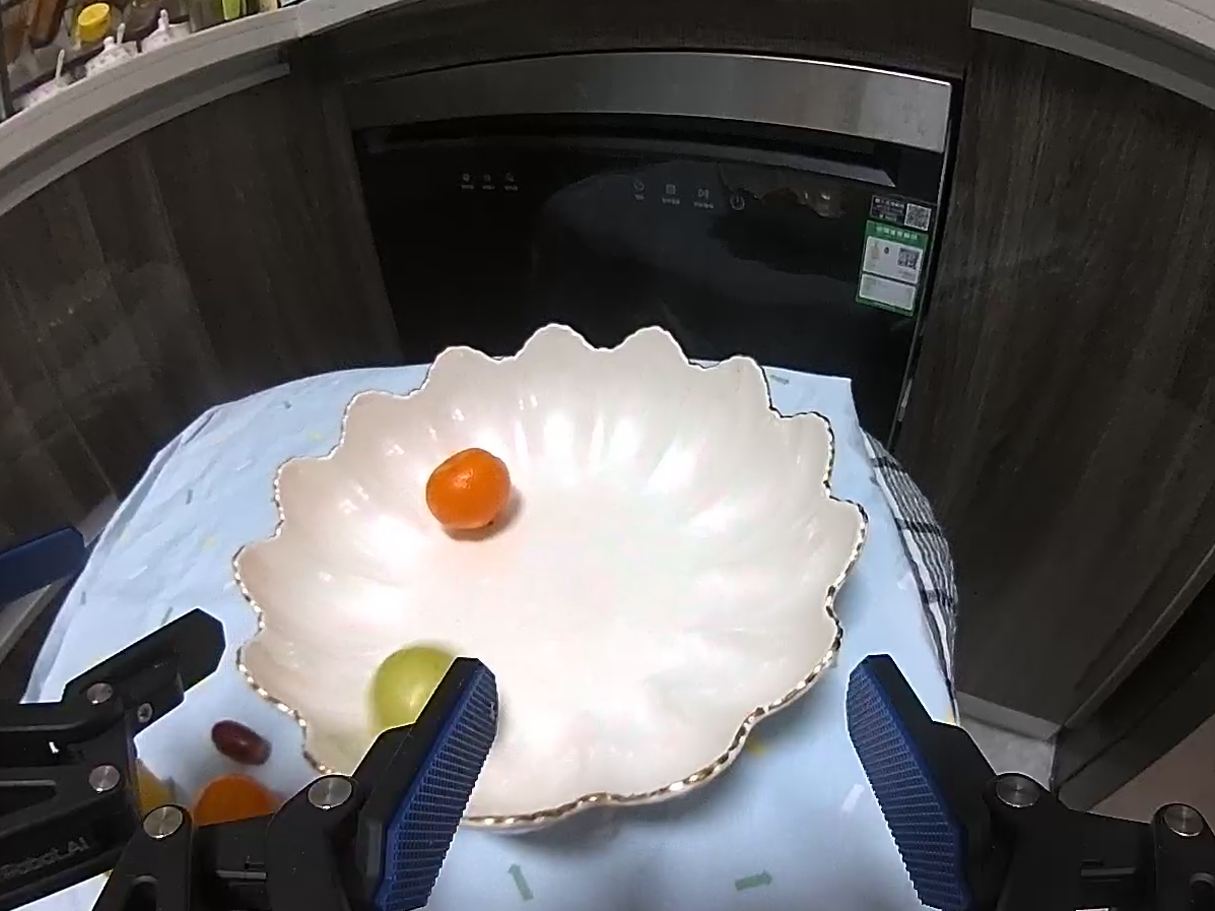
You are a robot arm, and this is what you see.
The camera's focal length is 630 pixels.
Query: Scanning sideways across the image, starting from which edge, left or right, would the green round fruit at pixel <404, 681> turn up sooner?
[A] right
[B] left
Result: [B] left
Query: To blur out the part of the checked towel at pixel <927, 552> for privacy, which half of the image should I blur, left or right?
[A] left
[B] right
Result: [B] right
